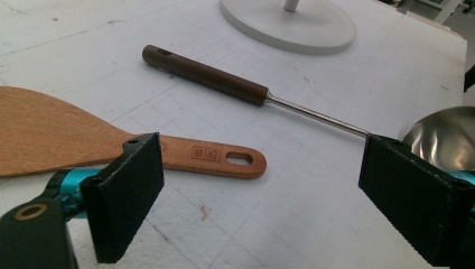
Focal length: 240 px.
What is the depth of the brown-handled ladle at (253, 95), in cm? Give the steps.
True size: about 1.7 cm
Edges: (251, 102), (258, 84)
Size in pixels = sqrt((258 - 251)^2 + (102 - 84)^2) = 19 px
Depth = focal length * true size / size in pixels = 240 * 1.7 / 19 = 21.5 cm
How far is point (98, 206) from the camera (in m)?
0.062
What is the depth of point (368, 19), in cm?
42.8
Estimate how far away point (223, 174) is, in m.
0.170
